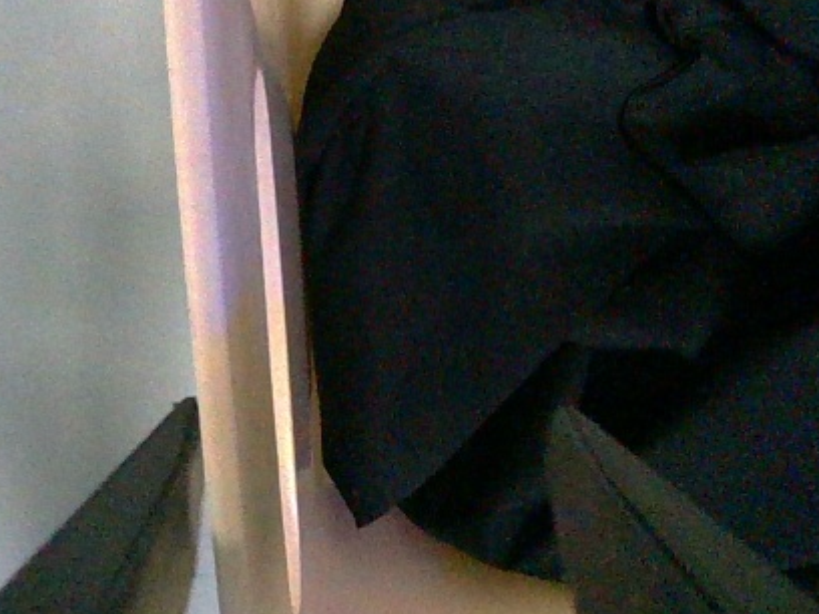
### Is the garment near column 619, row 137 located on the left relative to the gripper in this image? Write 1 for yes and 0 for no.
0

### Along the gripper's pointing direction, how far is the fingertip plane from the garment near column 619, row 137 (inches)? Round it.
6 in

